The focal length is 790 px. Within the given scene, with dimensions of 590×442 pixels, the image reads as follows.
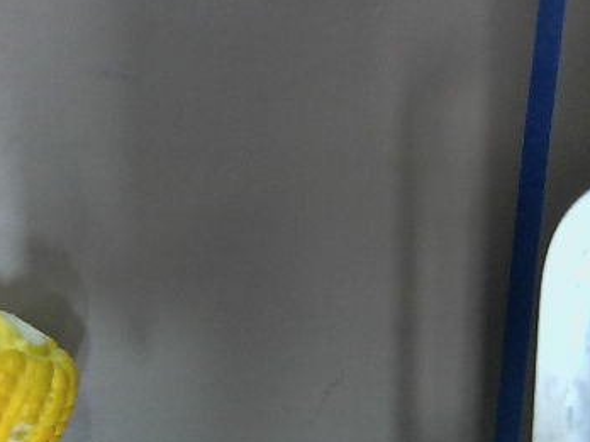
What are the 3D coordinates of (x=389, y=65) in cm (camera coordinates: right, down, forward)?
(3.1, -5.1, 26.8)

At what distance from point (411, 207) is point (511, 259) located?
0.142ft

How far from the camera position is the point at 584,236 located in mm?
137

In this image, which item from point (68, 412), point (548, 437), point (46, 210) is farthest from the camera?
point (46, 210)

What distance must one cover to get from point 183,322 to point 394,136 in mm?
95

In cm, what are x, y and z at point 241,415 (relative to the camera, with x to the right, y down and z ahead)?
(-1.9, 6.9, 27.1)

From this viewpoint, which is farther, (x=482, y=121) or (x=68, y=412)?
(x=482, y=121)

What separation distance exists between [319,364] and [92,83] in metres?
0.121

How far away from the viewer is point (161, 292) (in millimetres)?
261

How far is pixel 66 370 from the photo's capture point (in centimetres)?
22.7

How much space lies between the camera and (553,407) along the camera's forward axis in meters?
0.138

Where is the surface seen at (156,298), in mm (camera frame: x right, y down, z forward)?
(-46, 26, 261)

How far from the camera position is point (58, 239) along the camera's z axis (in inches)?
9.92

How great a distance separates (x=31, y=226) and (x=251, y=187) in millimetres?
72

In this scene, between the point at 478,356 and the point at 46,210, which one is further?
the point at 478,356

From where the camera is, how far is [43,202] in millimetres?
250

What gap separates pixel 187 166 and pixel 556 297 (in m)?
0.148

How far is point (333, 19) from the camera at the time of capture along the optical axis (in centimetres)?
26.2

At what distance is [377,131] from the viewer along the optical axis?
0.270 meters

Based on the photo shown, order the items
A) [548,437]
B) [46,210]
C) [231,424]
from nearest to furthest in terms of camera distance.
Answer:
[548,437] → [46,210] → [231,424]

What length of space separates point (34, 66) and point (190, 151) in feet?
0.177

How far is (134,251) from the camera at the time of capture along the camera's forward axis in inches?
10.14

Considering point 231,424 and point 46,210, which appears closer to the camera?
point 46,210
